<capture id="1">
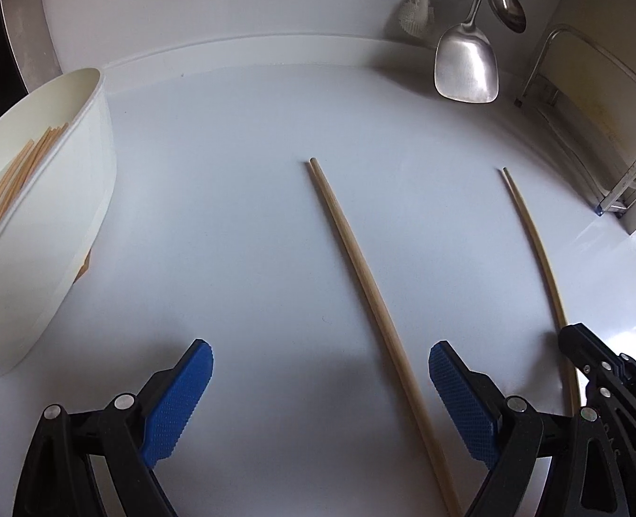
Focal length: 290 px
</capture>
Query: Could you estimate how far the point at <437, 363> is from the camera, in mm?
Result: Roughly 101mm.
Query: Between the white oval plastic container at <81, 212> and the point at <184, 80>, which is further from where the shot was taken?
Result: It would be the point at <184, 80>.
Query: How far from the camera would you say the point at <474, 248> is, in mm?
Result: It's 168mm away.
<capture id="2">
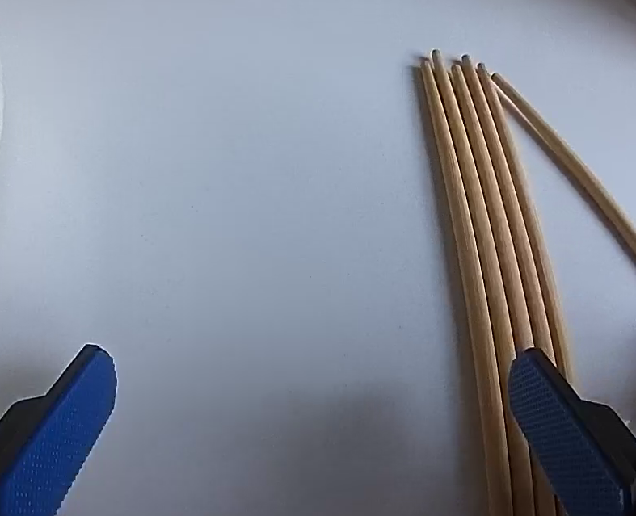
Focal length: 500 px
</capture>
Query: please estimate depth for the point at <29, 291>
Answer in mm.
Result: Around 146mm.
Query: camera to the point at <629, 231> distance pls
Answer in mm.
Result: Depth: 172mm.
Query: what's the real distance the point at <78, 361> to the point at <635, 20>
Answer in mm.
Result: Looks like 362mm.
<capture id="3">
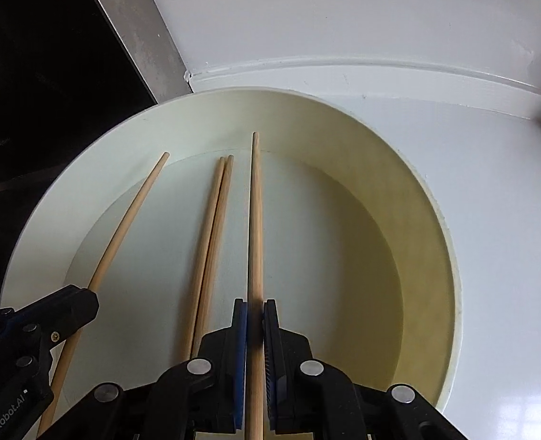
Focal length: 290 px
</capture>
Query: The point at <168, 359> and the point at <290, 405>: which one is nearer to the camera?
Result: Pretty sure it's the point at <290, 405>.
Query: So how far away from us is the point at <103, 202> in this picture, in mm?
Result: I'd say 228mm.
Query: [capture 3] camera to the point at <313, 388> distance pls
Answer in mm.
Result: 68mm.
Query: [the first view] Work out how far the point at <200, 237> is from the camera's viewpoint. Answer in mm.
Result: The depth is 159mm.
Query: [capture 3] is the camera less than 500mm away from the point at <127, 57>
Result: Yes.
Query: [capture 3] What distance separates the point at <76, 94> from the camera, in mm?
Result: Depth: 227mm.
